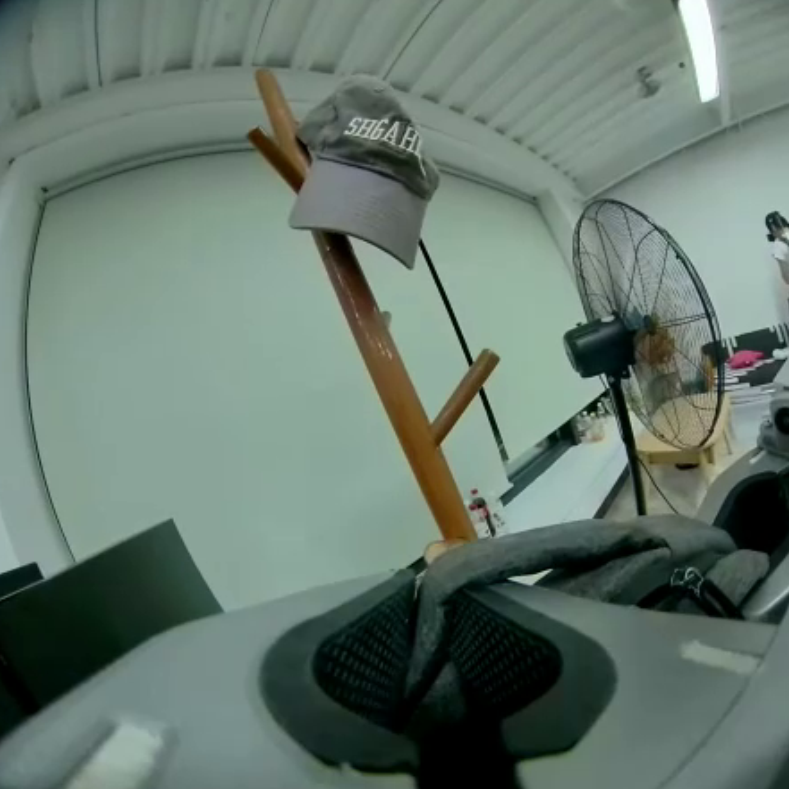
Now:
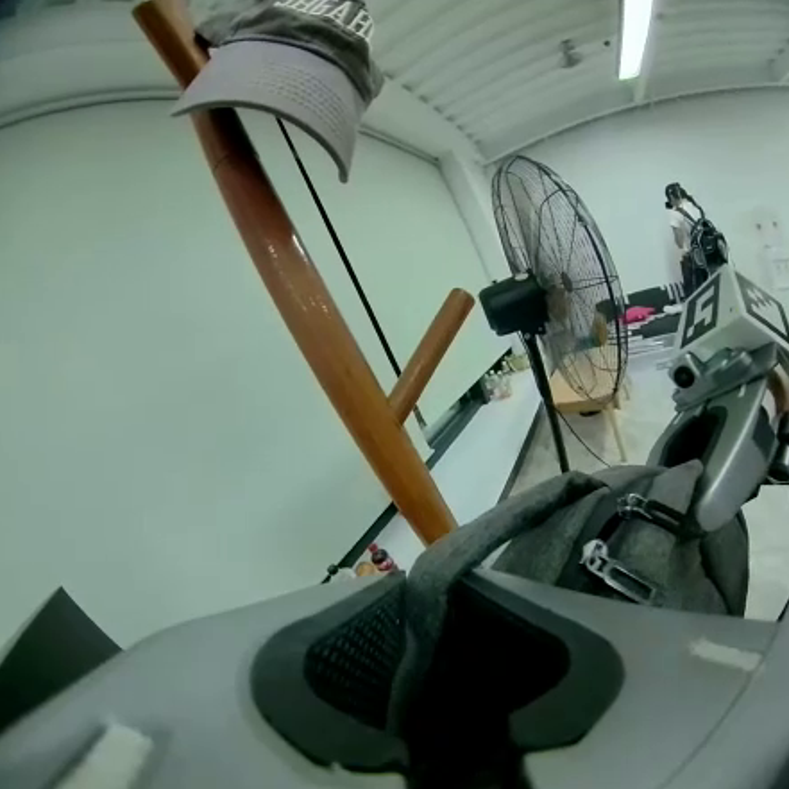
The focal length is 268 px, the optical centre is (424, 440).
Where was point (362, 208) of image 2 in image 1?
[462, 249]
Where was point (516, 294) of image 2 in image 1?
[601, 336]
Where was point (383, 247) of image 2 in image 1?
[481, 287]
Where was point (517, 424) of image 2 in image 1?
[606, 470]
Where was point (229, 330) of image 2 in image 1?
[339, 354]
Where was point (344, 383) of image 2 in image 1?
[399, 409]
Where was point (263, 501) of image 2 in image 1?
[345, 502]
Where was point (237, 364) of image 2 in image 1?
[342, 383]
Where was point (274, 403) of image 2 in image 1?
[369, 420]
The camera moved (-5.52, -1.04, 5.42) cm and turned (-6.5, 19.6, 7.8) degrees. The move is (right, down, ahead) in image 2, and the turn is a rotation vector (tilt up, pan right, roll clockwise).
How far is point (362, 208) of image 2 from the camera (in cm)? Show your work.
In image 1: (462, 249)
Lens distortion: too large to triangulate
Estimated depth ≈ 115.2 cm
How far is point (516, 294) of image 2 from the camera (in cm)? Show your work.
In image 1: (601, 336)
Lens distortion: too large to triangulate
Estimated depth ≈ 70.7 cm
